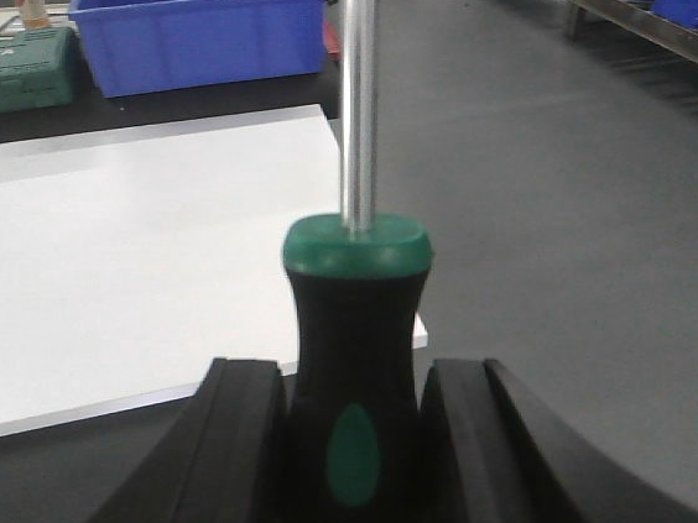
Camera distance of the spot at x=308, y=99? 4.1 feet
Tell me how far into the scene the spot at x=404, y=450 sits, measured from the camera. 0.3 feet
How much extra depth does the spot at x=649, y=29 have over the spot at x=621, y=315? 3.2 feet
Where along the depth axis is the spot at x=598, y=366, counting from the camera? 4.6 feet
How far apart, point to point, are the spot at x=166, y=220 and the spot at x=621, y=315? 4.5 feet
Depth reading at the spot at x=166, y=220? 3.1 feet
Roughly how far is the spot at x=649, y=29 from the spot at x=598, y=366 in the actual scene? 6.7 feet
